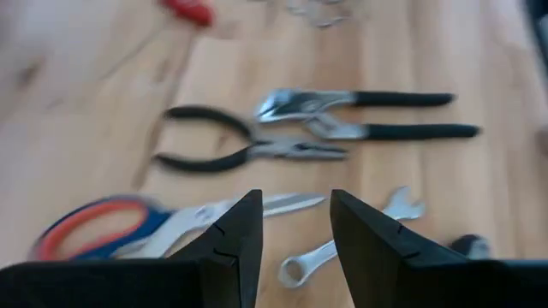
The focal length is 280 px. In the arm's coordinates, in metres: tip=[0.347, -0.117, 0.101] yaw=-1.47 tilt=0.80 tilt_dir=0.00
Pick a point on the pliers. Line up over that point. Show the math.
Pliers: at (289, 103)
Going straight down, the gripper lands at: (276, 245)
Error right in the image ~ 0.010 m
Error up in the image ~ 0.117 m
Image right, in the arm's axes = (cos(yaw), sin(yaw)) = (cos(-1.47), sin(-1.47)) = (0.101, -0.995)
Image up, in the arm's axes = (-sin(yaw), cos(yaw)) = (0.995, 0.101)
Move = error right * image right + error up * image up = 0.010 * (0.101, -0.995) + 0.117 * (0.995, 0.101) = (0.117, 0.002) m
New position = tip + move = (0.347, -0.117) + (0.117, 0.002) = (0.464, -0.115) m
Distance to move = sqrt(0.117**2 + 0.002**2) = 0.117 m
Lined up before the move (within 0.02 m)? 0.117 >= 0.02, so no
